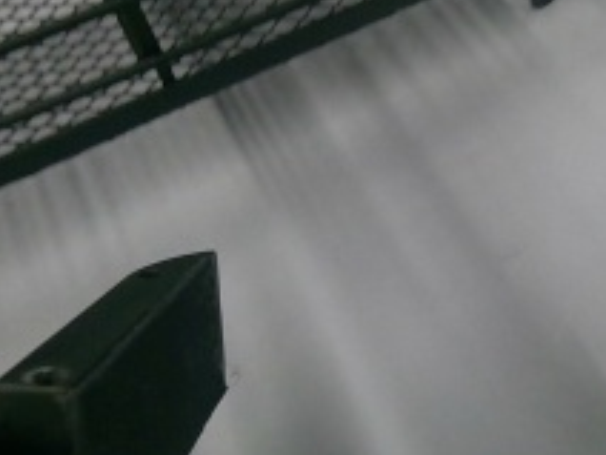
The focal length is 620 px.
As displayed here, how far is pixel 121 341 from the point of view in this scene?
0.225ft

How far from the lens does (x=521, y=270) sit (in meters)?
0.125

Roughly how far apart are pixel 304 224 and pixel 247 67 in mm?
36

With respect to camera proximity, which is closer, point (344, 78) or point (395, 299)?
point (395, 299)

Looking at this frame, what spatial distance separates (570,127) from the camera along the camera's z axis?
5.48 inches

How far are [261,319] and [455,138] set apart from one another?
6.1 cm

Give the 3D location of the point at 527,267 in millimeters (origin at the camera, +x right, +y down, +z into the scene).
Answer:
(47, 8, 125)

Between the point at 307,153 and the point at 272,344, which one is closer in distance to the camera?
the point at 272,344

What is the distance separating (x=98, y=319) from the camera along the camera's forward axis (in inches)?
2.89

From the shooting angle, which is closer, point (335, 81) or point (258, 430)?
point (258, 430)

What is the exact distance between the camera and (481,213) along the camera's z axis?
133mm

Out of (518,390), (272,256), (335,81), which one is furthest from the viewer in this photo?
(335,81)

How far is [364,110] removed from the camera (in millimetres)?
152

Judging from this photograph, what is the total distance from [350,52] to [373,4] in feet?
0.120

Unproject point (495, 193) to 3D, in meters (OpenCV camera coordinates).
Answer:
(0.043, -0.008, 0.134)

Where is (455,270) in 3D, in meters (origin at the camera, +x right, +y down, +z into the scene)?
(0.032, 0.009, 0.128)

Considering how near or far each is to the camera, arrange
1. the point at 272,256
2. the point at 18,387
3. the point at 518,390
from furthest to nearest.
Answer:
the point at 272,256 > the point at 518,390 > the point at 18,387

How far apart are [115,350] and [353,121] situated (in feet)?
0.318

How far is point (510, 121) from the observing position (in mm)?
143

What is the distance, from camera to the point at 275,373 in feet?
0.409

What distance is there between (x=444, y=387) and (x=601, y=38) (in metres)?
0.100

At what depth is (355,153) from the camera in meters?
0.147

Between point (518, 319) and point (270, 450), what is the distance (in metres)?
0.054
